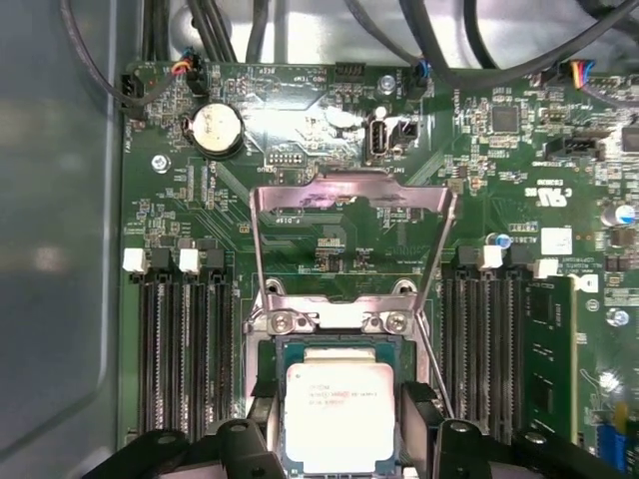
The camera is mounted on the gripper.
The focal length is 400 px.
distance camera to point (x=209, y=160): 16.5 cm
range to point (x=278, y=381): 14.9 cm
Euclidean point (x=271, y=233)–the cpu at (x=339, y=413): 7.7 cm
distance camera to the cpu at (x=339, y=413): 15.5 cm
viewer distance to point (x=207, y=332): 16.1 cm
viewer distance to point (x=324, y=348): 15.9 cm
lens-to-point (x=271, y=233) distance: 16.6 cm
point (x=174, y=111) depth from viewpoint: 16.5 cm
